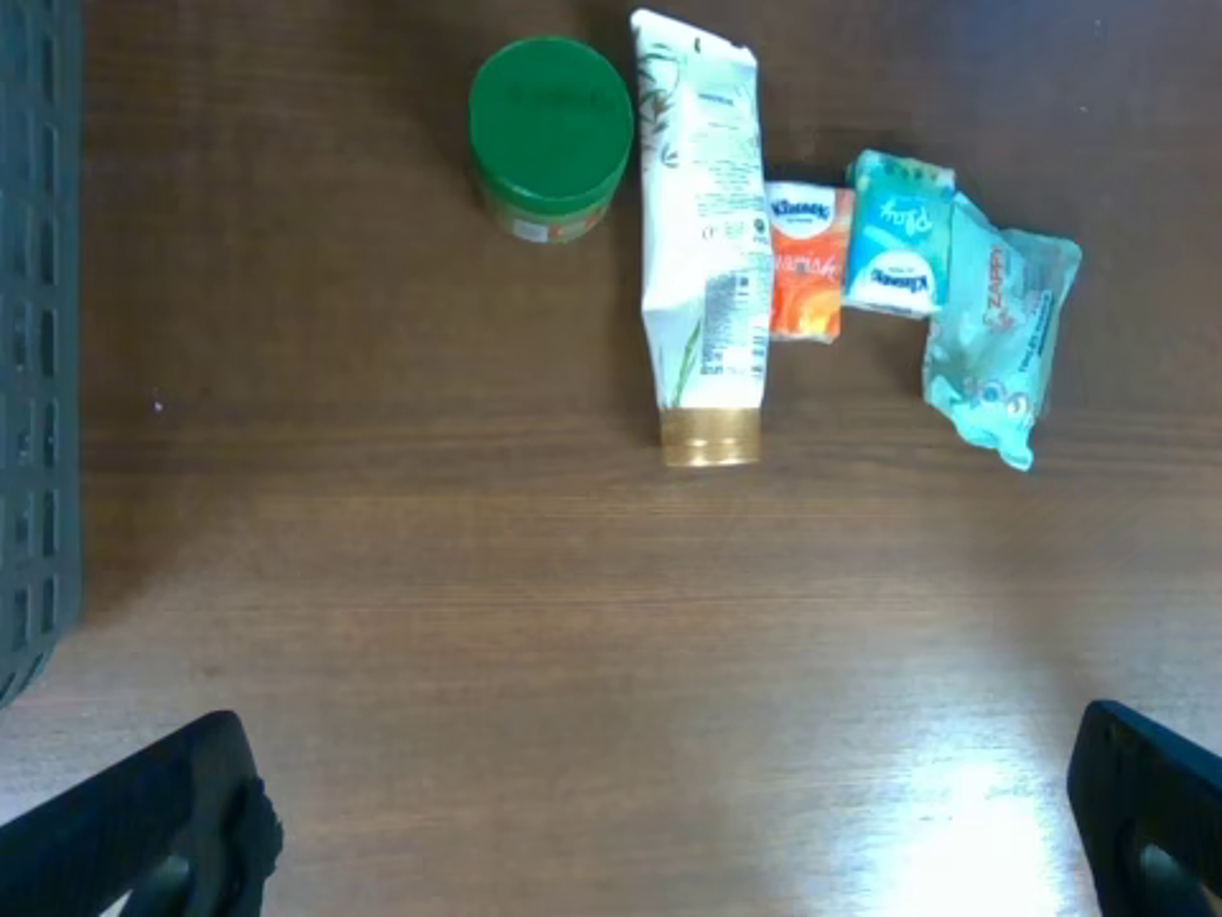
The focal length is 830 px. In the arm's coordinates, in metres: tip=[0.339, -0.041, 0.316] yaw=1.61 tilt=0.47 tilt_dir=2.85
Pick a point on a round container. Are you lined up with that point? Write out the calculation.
Round container: pixel (551, 105)
Spot straight below the gripper: (562, 519)
Offset right in the image ~ -0.009 m
Offset up in the image ~ 0.172 m
Image right, in the arm's axes = (cos(yaw), sin(yaw)) = (cos(1.61), sin(1.61)) = (-0.039, 0.999)
Image up, in the arm's axes = (-sin(yaw), cos(yaw)) = (-0.999, -0.039)
Move = offset right * image right + offset up * image up = -0.009 * (-0.039, 0.999) + 0.172 * (-0.999, -0.039) = (-0.171, -0.016) m
New position = tip + move = (0.339, -0.041) + (-0.171, -0.016) = (0.168, -0.057) m
Distance to move = sqrt((-0.171)**2 + (-0.016)**2) = 0.172 m
Lined up (within 0.02 m)? 0.172 >= 0.02, so no
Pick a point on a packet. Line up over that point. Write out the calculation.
Packet: pixel (991, 334)
Spot straight below the gripper: (562, 519)
Offset right in the image ~ 0.210 m
Offset up in the image ~ 0.095 m
Image right, in the arm's axes = (cos(yaw), sin(yaw)) = (cos(1.61), sin(1.61)) = (-0.039, 0.999)
Image up, in the arm's axes = (-sin(yaw), cos(yaw)) = (-0.999, -0.039)
Move = offset right * image right + offset up * image up = 0.210 * (-0.039, 0.999) + 0.095 * (-0.999, -0.039) = (-0.103, 0.206) m
New position = tip + move = (0.339, -0.041) + (-0.103, 0.206) = (0.236, 0.165) m
Distance to move = sqrt((-0.103)**2 + 0.206**2) = 0.230 m
Already lined up (within 0.02 m)? 0.230 >= 0.02, so no
